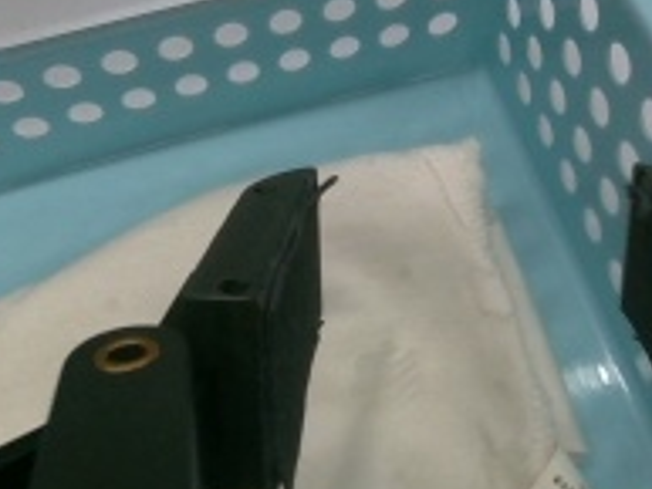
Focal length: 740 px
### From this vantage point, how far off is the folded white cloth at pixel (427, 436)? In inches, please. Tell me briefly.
The z-distance from the camera to the folded white cloth at pixel (427, 436) is 6.2 inches.

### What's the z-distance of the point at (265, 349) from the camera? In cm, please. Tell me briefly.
The point at (265, 349) has a depth from the camera of 7.3 centimetres.

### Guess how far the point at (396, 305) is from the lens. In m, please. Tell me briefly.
Along the camera's viewing axis, the point at (396, 305) is 0.162 metres out.

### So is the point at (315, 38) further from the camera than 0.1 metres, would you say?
Yes

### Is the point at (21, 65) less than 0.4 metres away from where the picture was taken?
Yes

